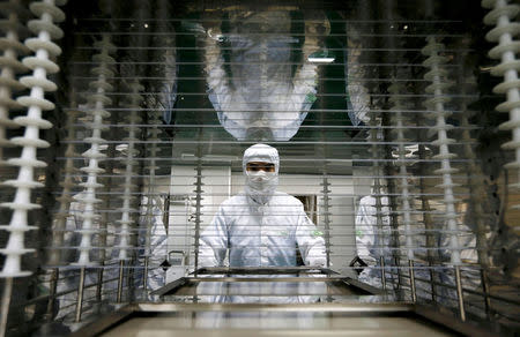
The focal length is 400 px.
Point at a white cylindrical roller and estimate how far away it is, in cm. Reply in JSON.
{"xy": [95, 148], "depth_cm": 114.0}
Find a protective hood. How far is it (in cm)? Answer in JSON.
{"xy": [261, 178], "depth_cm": 202.8}
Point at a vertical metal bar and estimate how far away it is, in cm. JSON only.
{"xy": [198, 207], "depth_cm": 147.8}
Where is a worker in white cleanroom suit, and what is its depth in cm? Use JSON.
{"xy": [261, 222], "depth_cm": 219.6}
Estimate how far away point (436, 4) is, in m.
1.141
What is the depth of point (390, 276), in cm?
142.8
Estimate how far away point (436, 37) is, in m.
1.192
